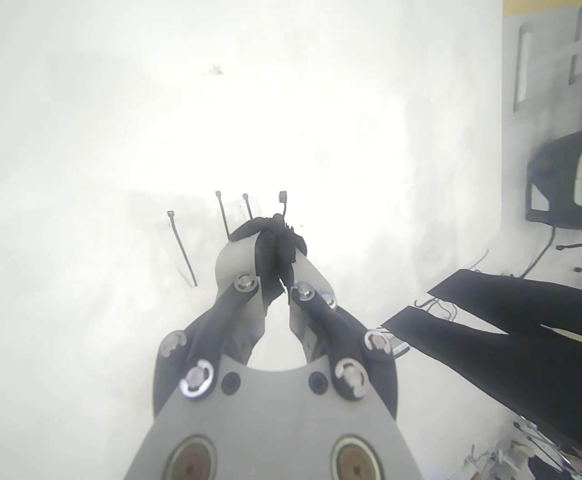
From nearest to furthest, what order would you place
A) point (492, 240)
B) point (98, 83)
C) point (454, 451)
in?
point (98, 83), point (492, 240), point (454, 451)

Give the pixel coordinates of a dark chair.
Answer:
(554, 181)

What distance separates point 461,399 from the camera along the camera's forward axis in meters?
1.89

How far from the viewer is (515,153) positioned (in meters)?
1.57

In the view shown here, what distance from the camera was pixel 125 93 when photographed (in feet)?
0.58

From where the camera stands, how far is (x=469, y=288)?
2.466 feet

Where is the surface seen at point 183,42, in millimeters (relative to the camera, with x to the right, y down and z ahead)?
(-89, -180, 186)

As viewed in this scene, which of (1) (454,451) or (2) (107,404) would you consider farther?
(1) (454,451)

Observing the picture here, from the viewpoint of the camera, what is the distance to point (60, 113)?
0.17 m

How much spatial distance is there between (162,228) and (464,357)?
2.958ft

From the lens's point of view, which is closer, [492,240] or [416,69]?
[416,69]

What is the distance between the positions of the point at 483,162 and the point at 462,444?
3213 millimetres

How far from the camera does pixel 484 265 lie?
1695 mm

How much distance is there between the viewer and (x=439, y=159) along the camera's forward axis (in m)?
0.34

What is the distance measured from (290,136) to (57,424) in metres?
0.39

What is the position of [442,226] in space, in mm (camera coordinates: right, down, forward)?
(298, -23, 372)

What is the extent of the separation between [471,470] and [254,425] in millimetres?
4138

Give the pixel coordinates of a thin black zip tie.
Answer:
(283, 203)

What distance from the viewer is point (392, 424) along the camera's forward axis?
0.169ft
